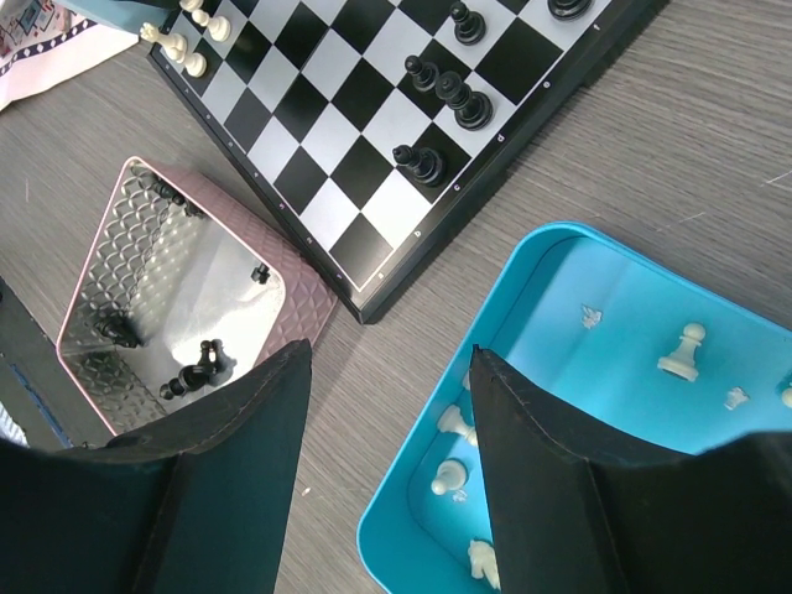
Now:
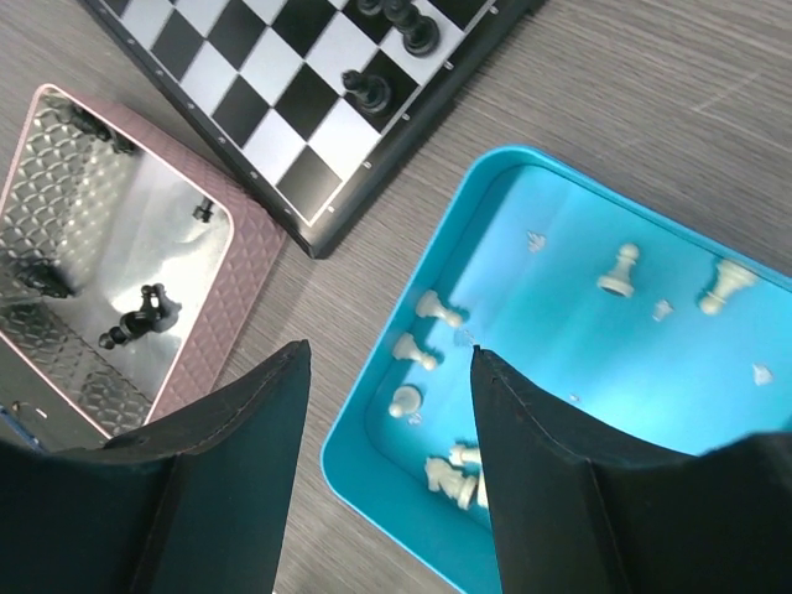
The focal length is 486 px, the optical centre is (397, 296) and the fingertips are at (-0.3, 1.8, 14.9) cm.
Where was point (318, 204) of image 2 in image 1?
[369, 271]
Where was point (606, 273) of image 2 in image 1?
[667, 354]
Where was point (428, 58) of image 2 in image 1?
[480, 131]
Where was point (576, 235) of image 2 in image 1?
[634, 312]
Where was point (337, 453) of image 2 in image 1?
[377, 525]
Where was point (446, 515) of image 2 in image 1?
out of view
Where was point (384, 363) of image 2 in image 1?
[428, 434]
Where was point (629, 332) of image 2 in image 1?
[694, 418]
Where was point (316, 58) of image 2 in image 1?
[371, 132]
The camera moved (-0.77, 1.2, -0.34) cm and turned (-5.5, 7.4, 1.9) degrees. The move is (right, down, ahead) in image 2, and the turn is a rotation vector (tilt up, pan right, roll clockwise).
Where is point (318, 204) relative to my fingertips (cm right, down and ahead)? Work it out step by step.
Same point in image 1: (369, 271)
Lens distortion: small
Corrected for the turn = (369, 271) rotated by (5.5, -7.4, -1.9) degrees = (303, 225)
Disparity in y = 225 - 204 = 21 px
Pixels from centre = 225 - 296 = -71 px
Depth = (focal length * move down - pixels from centre * move ahead) / disparity = (486 * 1.2 - (-71) * (-0.34)) / 21 = (583.2 - 24.14) / 21 = 559.06 / 21 = 26.6 cm
Right of the camera = (x - centre x) * depth / focal length = (318 - 397) * 26.6 / 486 = -4.3 cm
Down from the camera = (y - centre y) * depth / focal length = (204 - 296) * 26.6 / 486 = -5.0 cm
From the fingertips = (right, down, depth) - fingertips = (-4.3, -5.0, 26.6) - (-0.3, 1.8, 14.9) = (-4.0, -6.8, 11.7) cm
Is that point where the fingertips would close? no
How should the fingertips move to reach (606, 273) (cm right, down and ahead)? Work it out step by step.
Same point in image 1: (667, 354)
Lens distortion: small
Corrected for the turn = (667, 354) rotated by (5.5, -7.4, -1.9) degrees = (590, 298)
Disparity in y = 298 - 273 = 25 px
Pixels from centre = 298 - 296 = 2 px
Depth = (focal length * move down - pixels from centre * move ahead) / disparity = (486 * 1.2 - 2 * (-0.34)) / 25 = (583.2 - (-0.68)) / 25 = 583.88 / 25 = 23.4 cm
Right of the camera = (x - centre x) * depth / focal length = (606 - 397) * 23.4 / 486 = 10.1 cm
Down from the camera = (y - centre y) * depth / focal length = (273 - 296) * 23.4 / 486 = -1.1 cm
From the fingertips = (right, down, depth) - fingertips = (10.1, -1.1, 23.4) - (-0.3, 1.8, 14.9) = (10.4, -2.9, 8.5) cm
Is that point where the fingertips would close? no
